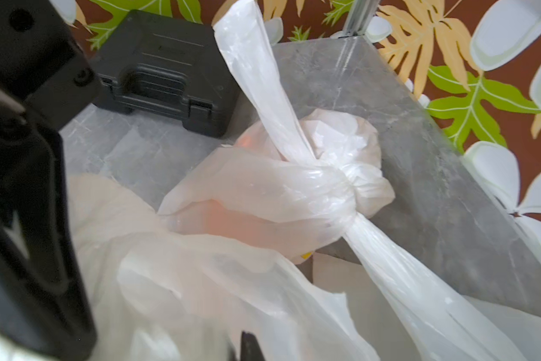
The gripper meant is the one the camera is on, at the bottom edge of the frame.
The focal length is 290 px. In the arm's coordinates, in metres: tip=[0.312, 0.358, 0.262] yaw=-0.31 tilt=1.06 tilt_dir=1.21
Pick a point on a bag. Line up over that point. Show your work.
Bag: at (288, 191)
Where the gripper would land: (232, 351)
Gap right in the picture ≈ 0.054 m
Gap up in the picture ≈ 0.121 m
Picture right, in the arm's axes = (cos(yaw), sin(yaw)) = (cos(-0.31), sin(-0.31)) = (0.952, -0.305)
Picture up, in the arm's axes = (-sin(yaw), cos(yaw)) = (0.305, 0.952)
Move = gap right * picture right + gap up * picture up = 0.054 * (0.952, -0.305) + 0.121 * (0.305, 0.952) = (0.088, 0.099) m
Target = tip + move = (0.312, 0.358) + (0.088, 0.099) = (0.400, 0.457) m
Distance to move = sqrt(0.088^2 + 0.099^2) = 0.132 m
Lined up already (within 0.02 m)? 0.132 >= 0.02, so no
